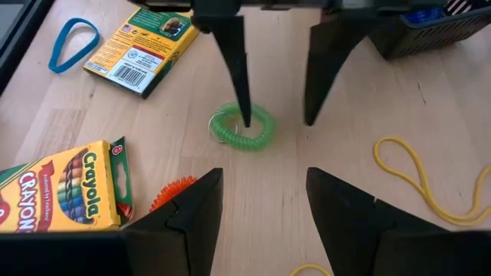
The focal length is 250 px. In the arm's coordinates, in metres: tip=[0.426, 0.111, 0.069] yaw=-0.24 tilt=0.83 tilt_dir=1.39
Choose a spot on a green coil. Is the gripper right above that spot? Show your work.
Green coil: pixel (244, 142)
Spot straight below the gripper: (265, 212)
Gap right in the image ~ -0.015 m
Gap up in the image ~ 0.052 m
Image right, in the arm's axes = (cos(yaw), sin(yaw)) = (cos(-0.24), sin(-0.24)) = (0.971, -0.238)
Image up, in the arm's axes = (-sin(yaw), cos(yaw)) = (0.238, 0.971)
Move = gap right * image right + gap up * image up = -0.015 * (0.971, -0.238) + 0.052 * (0.238, 0.971) = (-0.002, 0.054) m
Goal = tip + move = (0.426, 0.111) + (-0.002, 0.054) = (0.424, 0.165) m
Length of the move = sqrt((-0.002)**2 + 0.054**2) = 0.054 m
Lined up (within 0.02 m)? 0.054 >= 0.02, so no
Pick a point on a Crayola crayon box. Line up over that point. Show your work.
Crayola crayon box: pixel (135, 58)
Spot straight below the gripper: (265, 212)
Gap right in the image ~ -0.119 m
Gap up in the image ~ 0.139 m
Image right, in the arm's axes = (cos(yaw), sin(yaw)) = (cos(-0.24), sin(-0.24)) = (0.971, -0.238)
Image up, in the arm's axes = (-sin(yaw), cos(yaw)) = (0.238, 0.971)
Move = gap right * image right + gap up * image up = -0.119 * (0.971, -0.238) + 0.139 * (0.238, 0.971) = (-0.082, 0.163) m
Goal = tip + move = (0.426, 0.111) + (-0.082, 0.163) = (0.344, 0.274) m
Length of the move = sqrt((-0.082)**2 + 0.163**2) = 0.182 m
Lined up already (within 0.02 m)? 0.182 >= 0.02, so no
